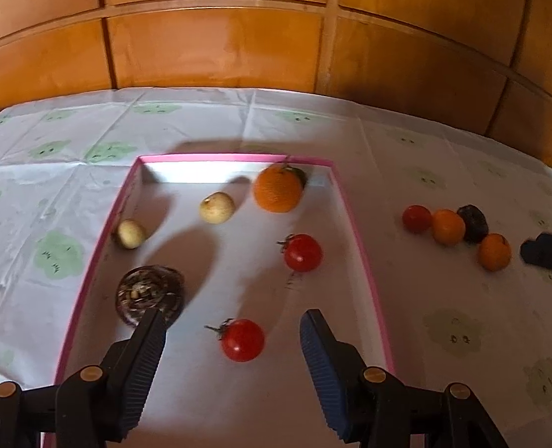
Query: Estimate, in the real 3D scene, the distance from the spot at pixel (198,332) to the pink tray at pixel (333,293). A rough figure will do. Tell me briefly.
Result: Around 10 cm.
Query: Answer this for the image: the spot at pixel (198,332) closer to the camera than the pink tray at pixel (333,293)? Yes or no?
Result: Yes
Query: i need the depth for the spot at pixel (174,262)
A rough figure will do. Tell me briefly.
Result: Maybe 22 cm.
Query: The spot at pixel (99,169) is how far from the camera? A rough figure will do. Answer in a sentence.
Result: Its depth is about 29 cm.
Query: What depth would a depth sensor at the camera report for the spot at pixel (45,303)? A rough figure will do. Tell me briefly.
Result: 18 cm, roughly.
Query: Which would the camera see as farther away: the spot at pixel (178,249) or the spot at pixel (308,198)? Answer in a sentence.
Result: I think the spot at pixel (308,198).
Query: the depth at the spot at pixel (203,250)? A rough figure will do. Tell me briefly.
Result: 23 cm from the camera.
